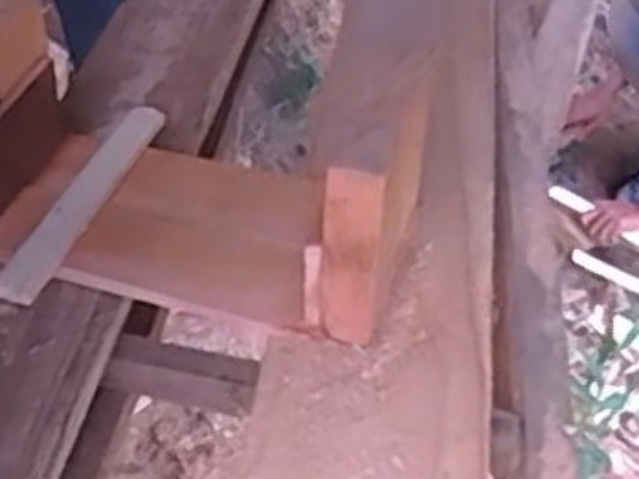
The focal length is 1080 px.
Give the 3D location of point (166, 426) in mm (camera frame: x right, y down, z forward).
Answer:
(-221, 271, 1554)

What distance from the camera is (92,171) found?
39.17 inches

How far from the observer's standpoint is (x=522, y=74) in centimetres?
126.3

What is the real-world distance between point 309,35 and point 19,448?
6.151 ft

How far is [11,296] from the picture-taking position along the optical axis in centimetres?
85.0

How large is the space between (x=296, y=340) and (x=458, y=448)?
0.142 m

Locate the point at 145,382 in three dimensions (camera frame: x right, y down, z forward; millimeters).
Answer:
(-146, 121, 904)

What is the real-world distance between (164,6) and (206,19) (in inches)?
2.25

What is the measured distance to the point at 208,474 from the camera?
1.516m

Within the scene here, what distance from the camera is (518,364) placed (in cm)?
91.9

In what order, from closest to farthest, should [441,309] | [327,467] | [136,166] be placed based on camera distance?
[327,467], [441,309], [136,166]

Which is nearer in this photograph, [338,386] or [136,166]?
[338,386]

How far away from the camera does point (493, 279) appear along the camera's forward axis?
0.977 meters

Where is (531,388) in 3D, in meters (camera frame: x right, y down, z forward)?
(0.159, 0.115, 0.900)

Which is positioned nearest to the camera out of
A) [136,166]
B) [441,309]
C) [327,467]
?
[327,467]

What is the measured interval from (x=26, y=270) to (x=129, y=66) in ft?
1.186

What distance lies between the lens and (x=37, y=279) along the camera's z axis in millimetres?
875

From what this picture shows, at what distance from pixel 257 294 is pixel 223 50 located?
400mm

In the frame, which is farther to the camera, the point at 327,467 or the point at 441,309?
the point at 441,309

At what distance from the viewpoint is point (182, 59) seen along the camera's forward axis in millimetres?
1145

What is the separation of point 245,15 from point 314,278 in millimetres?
527

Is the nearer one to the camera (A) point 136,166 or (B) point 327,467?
(B) point 327,467

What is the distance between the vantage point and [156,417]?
156.5 cm
